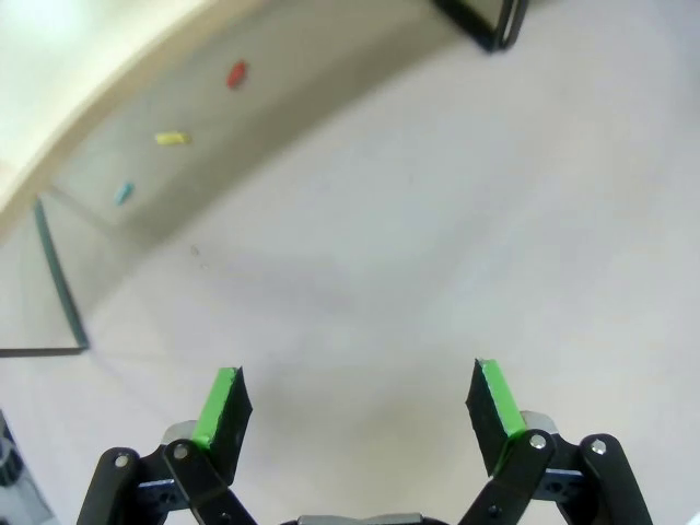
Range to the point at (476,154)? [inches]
10.0
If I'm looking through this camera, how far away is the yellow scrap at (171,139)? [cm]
28.7
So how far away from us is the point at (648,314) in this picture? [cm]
22.8
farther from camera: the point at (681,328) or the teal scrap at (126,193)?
teal scrap at (126,193)
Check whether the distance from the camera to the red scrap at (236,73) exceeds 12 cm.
Yes
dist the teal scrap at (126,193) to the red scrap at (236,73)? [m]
0.133
